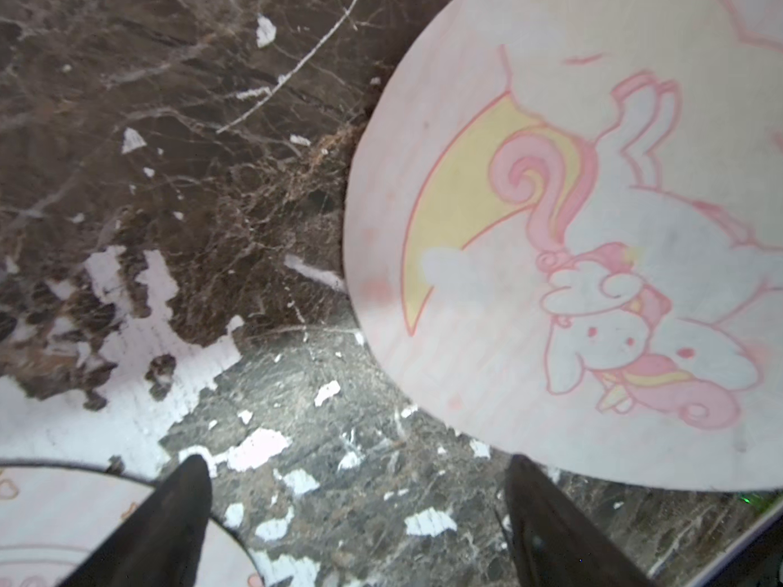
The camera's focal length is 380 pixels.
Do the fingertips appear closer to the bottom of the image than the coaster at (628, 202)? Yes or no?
yes

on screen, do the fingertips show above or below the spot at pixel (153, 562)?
above

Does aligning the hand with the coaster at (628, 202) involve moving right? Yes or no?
yes

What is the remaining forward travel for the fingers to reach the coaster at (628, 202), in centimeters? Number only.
4.7

